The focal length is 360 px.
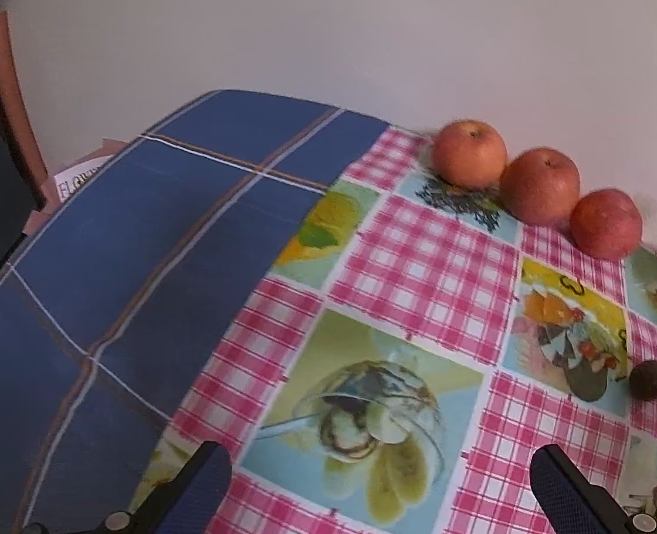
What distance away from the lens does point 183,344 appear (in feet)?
0.72

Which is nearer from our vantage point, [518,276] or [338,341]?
[338,341]

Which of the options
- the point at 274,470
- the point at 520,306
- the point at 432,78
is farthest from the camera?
the point at 432,78

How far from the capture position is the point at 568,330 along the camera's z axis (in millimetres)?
223

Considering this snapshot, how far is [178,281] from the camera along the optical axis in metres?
0.25

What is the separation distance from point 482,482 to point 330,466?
8.9 centimetres

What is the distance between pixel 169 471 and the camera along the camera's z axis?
0.546ft

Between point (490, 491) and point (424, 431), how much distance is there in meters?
0.05

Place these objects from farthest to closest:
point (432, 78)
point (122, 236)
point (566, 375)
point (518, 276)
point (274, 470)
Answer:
point (432, 78) > point (122, 236) > point (518, 276) > point (566, 375) > point (274, 470)

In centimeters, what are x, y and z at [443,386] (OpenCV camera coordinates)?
(6.9, 7.1, 20.1)

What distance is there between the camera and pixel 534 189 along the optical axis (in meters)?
0.27

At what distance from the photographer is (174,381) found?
0.20 metres

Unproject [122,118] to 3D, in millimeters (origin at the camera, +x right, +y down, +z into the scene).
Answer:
(-413, -314, 594)

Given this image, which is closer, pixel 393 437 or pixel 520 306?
pixel 393 437

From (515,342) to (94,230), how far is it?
367 mm

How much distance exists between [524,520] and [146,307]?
0.935ft

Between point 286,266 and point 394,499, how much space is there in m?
0.17

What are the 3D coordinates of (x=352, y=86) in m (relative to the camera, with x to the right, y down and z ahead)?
(0.021, -0.220, 0.396)

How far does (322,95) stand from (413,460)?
16.23 inches

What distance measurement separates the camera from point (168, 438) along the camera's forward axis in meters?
0.18

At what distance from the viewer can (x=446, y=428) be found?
0.18m

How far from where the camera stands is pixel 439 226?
28.5cm

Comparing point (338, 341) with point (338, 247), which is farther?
point (338, 247)
